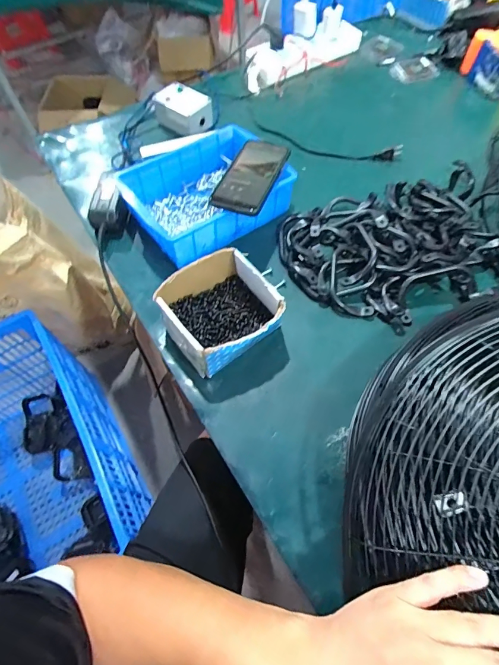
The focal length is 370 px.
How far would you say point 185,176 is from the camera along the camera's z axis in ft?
2.083

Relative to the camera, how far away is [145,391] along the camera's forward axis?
1.330 m

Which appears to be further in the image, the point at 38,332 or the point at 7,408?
the point at 7,408

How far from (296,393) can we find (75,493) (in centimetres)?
102.7

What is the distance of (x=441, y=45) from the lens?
85.3 centimetres

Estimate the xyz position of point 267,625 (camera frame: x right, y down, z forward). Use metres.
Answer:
(0.014, 0.226, 0.282)

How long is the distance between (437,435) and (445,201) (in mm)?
419

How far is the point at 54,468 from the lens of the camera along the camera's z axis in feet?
3.885

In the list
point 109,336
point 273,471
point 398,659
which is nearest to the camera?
point 398,659

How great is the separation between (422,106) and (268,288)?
24.85 inches

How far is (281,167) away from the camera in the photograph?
565 mm

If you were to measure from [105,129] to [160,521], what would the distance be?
0.808 meters

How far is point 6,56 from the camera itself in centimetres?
209.0

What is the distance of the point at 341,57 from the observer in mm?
853

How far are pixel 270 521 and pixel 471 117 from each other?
882mm

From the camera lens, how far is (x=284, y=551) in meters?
0.385

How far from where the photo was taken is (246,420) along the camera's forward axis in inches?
17.85

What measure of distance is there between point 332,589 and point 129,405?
3.770 ft

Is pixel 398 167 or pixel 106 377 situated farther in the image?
pixel 106 377

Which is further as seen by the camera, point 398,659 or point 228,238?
point 228,238

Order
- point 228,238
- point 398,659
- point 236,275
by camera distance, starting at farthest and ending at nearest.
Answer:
1. point 228,238
2. point 236,275
3. point 398,659

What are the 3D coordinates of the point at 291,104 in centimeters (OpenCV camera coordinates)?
(9.2, -49.2, 79.1)

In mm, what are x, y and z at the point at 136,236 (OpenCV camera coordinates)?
(-185, -159, 603)
